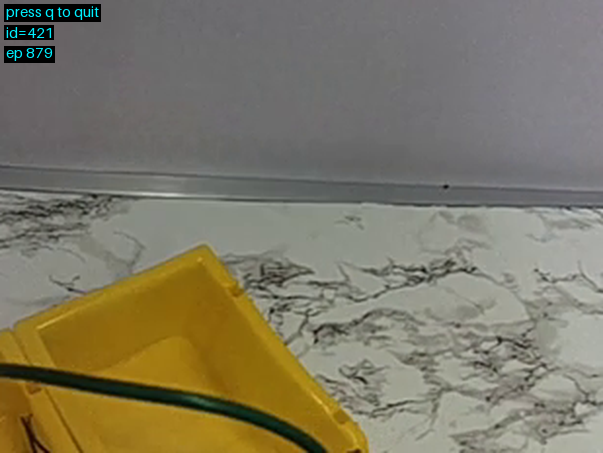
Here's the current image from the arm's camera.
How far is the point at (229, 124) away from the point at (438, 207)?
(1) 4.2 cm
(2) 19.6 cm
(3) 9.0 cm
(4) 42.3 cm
(2) 19.6 cm
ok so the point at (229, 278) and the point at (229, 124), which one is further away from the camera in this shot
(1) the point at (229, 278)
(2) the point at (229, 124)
(2) the point at (229, 124)
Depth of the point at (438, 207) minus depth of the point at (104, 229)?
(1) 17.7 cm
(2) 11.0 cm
(2) 11.0 cm
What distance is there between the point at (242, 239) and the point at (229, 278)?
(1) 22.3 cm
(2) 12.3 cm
(2) 12.3 cm
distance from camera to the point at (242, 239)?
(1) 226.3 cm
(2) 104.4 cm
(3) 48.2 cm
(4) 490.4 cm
(3) 48.2 cm
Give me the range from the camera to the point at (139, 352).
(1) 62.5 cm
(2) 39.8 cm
(2) 39.8 cm
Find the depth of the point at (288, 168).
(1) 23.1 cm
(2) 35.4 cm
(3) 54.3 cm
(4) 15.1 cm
(3) 54.3 cm
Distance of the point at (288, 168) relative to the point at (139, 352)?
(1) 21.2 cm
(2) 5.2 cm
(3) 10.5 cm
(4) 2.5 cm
(1) 21.2 cm
